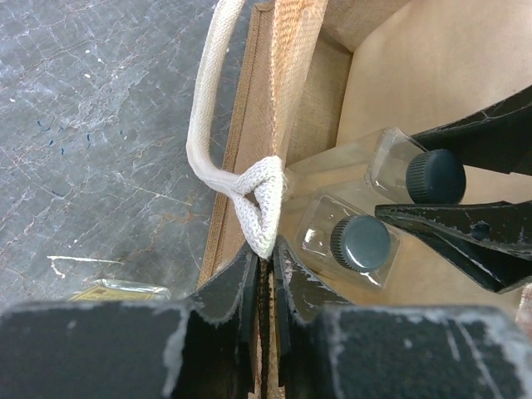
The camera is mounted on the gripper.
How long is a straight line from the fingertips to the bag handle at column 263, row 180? Estimated at 1.7 inches.
